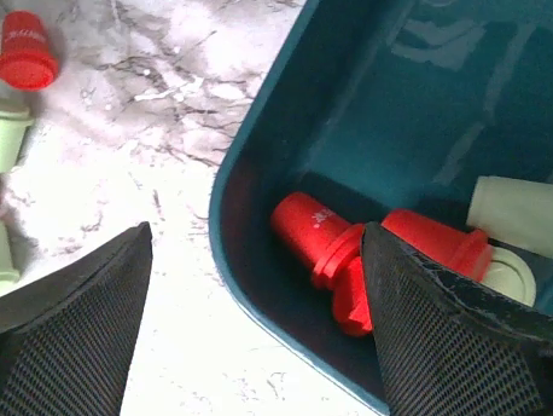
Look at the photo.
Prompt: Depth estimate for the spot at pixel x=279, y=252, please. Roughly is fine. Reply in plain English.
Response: Maybe 236 millimeters.

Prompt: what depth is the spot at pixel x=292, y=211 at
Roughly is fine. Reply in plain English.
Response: 226 millimeters or so.

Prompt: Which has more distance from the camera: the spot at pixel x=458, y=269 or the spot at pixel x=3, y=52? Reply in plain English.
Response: Looks like the spot at pixel x=3, y=52.

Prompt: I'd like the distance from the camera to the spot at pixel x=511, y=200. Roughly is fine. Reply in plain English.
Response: 195 millimeters from the camera.

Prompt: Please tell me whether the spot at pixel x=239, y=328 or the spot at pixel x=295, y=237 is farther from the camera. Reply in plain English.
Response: The spot at pixel x=239, y=328, it's more distant.

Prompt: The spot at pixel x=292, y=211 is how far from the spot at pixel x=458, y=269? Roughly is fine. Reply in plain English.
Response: Best guess: 77 millimeters.

